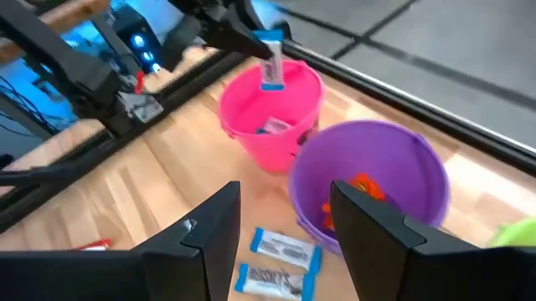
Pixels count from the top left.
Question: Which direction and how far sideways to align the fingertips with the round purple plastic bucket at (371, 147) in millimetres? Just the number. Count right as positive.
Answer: 114

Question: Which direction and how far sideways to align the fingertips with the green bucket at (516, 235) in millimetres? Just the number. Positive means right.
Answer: 182

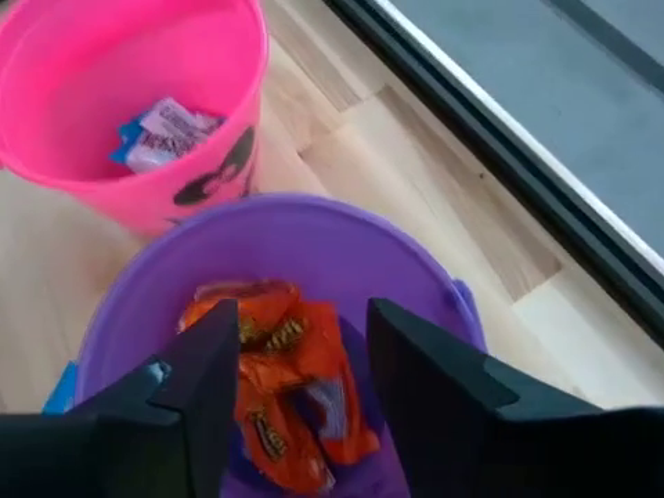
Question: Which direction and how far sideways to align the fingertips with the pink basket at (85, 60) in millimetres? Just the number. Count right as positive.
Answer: -125

